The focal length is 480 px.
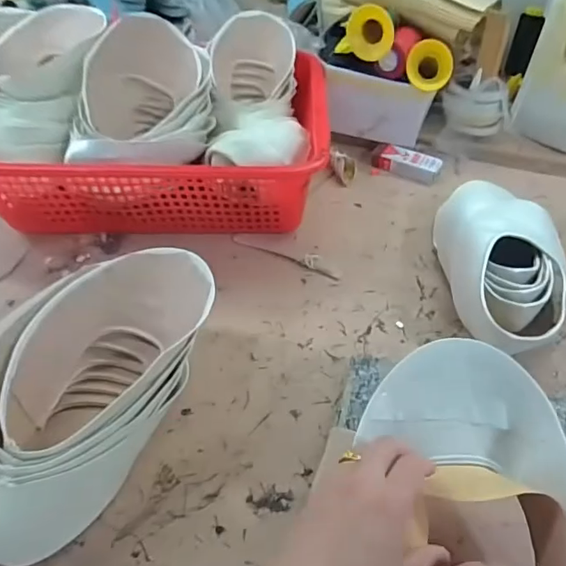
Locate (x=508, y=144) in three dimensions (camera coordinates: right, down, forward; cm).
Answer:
(36.3, -22.0, 74.6)

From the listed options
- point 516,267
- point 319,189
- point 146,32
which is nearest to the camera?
point 516,267

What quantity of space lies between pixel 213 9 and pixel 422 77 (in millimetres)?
306

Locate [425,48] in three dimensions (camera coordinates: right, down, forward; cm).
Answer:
(20.0, -31.9, 67.0)

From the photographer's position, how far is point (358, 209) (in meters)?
0.681

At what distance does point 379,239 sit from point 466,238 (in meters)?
0.126

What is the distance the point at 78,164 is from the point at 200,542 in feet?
1.321

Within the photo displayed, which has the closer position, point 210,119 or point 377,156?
point 210,119

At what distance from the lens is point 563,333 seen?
51.0 centimetres

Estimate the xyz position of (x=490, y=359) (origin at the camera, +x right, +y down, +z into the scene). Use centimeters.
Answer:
(16.9, 6.2, 36.5)

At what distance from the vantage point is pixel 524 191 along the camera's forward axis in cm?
69.1

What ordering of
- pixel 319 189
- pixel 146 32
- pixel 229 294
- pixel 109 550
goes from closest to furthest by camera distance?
1. pixel 109 550
2. pixel 229 294
3. pixel 146 32
4. pixel 319 189

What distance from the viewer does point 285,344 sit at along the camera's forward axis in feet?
1.722

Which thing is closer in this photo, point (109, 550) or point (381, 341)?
point (109, 550)

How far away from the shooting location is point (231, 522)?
0.396m

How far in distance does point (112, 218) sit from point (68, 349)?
0.668 feet

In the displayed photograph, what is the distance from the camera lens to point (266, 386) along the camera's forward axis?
0.488m

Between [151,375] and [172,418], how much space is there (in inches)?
2.82

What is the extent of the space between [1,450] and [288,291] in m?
0.305

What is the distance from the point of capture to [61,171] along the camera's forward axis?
57.1 centimetres

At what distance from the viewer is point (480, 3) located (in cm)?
69.9

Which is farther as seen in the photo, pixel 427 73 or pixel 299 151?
pixel 427 73

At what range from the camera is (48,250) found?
0.638m
